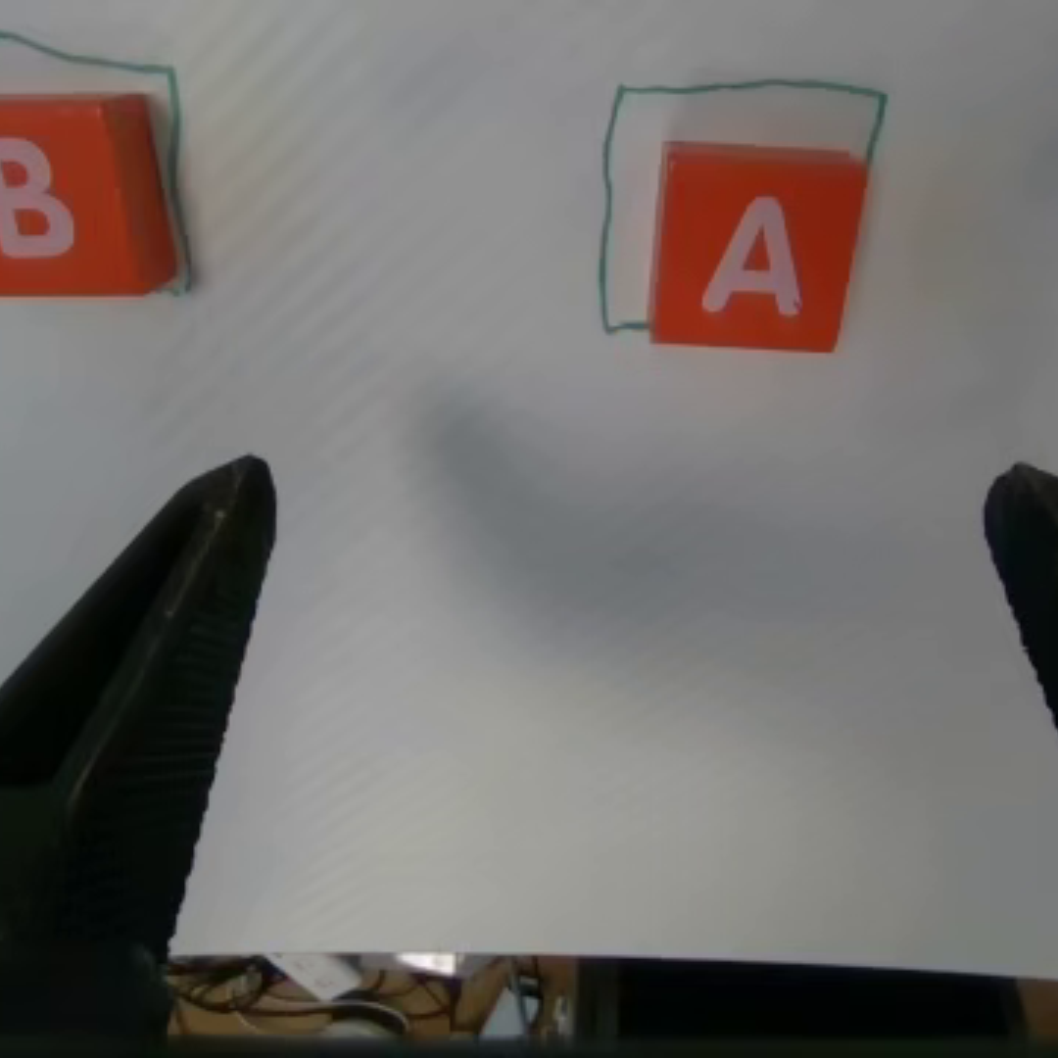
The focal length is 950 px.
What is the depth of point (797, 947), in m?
0.240
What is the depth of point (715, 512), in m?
0.183
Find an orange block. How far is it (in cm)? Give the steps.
Pixel: (42, 160)
Edges: (41, 98), (47, 295)
Size in the image = sqrt((47 - 41)^2 + (295 - 98)^2) = 197 px
Actual size: about 2.9 cm
Distance from the camera = focal length * actual size / size in the image = 950 * 2.9 / 197 = 14.0 cm
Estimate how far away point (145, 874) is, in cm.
8.5
